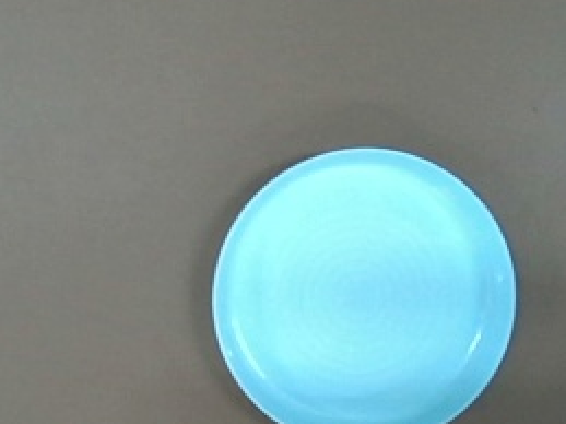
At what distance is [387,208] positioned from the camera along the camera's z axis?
0.542 meters

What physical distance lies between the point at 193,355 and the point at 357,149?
0.165 meters

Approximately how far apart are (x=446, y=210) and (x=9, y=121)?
0.279 metres

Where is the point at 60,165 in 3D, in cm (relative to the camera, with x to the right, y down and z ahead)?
(-14.1, -2.9, 52.6)

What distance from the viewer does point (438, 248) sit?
545 mm

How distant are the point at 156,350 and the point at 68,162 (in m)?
0.132

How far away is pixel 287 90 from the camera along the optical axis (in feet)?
1.768

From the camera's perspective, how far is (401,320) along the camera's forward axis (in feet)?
1.786

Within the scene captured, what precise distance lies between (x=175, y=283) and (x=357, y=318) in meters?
0.117

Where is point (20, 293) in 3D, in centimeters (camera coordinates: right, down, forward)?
(-16.7, 5.2, 52.5)

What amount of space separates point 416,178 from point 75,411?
0.858 feet

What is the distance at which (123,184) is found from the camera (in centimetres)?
53.0

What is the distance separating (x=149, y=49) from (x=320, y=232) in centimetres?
15.7

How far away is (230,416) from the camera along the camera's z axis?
539 mm

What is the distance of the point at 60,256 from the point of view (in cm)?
52.7

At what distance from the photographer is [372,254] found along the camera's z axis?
1.779ft

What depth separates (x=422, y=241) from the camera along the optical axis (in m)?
0.544

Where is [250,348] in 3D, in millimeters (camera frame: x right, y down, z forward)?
(-21, 87, 535)
